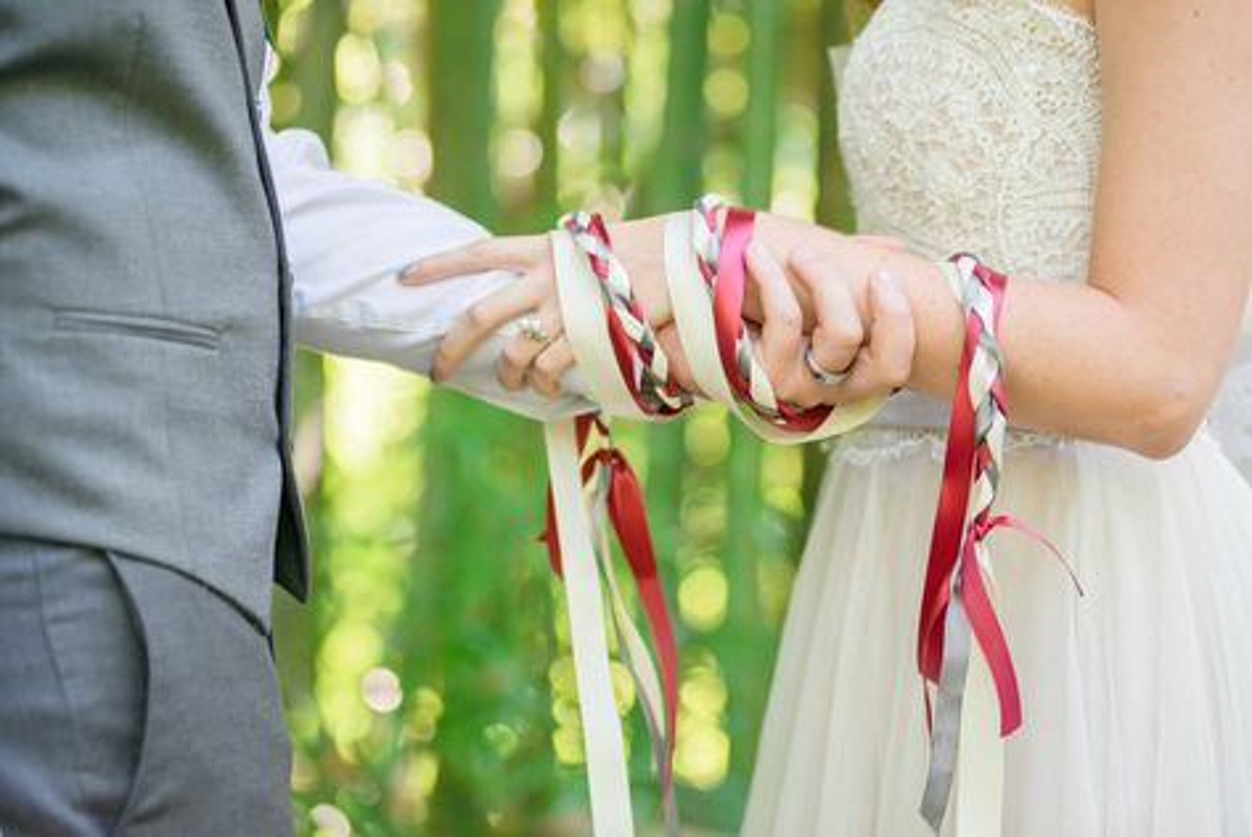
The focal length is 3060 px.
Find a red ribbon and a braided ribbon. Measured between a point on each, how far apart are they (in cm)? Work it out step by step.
Red ribbon: at (962, 536), depth ≈ 155.0 cm
Braided ribbon: at (726, 332), depth ≈ 154.7 cm
Offset across the image ≈ 15.8 cm
Depth offset = 155.0 - 154.7 = 0.3 cm
Straight-line distance = sqrt(offset across the image^2 + depth offset^2) = sqrt(15.8^2 + 0.3^2) = 15.8 cm
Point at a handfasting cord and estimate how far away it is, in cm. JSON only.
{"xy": [729, 311], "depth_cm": 154.9}
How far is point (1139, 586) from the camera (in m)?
1.683
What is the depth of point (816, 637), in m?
1.825
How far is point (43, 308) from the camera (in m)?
1.385
